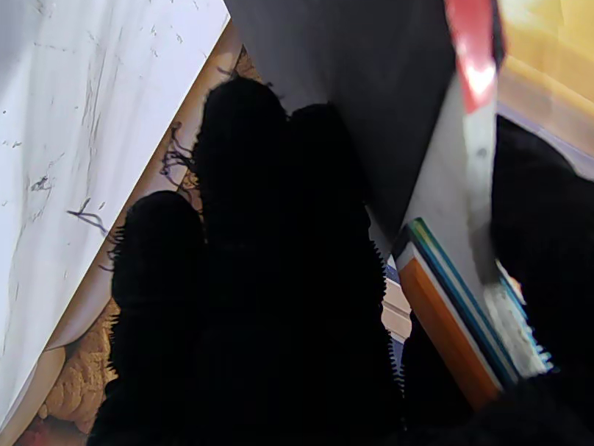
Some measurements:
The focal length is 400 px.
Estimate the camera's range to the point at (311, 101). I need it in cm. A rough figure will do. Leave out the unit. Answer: 12
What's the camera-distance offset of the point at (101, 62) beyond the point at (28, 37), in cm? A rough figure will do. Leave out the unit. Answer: 6
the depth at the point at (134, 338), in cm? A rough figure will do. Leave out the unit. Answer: 9
